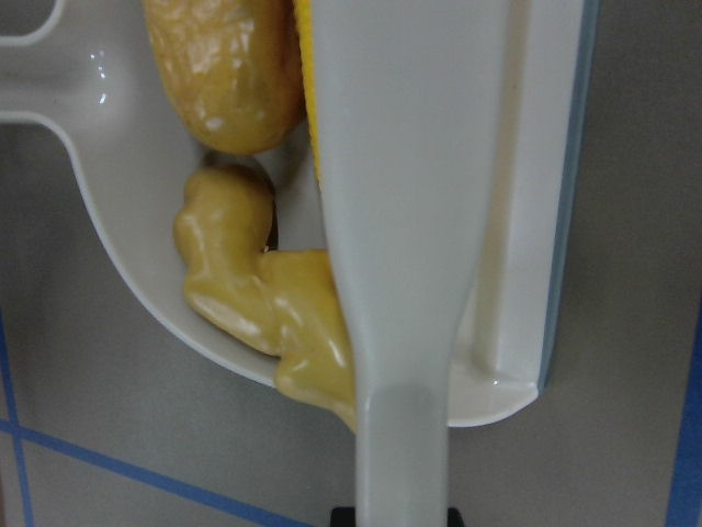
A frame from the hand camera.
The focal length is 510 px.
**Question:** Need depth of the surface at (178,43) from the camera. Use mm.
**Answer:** 168 millimetres or so.

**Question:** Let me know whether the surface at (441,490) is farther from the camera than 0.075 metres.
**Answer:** Yes

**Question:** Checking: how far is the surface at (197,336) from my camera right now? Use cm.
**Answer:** Looks like 19.3 centimetres.

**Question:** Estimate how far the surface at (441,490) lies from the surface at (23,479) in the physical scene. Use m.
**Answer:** That's roughly 0.379 metres.

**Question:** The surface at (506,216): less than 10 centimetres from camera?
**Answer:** No

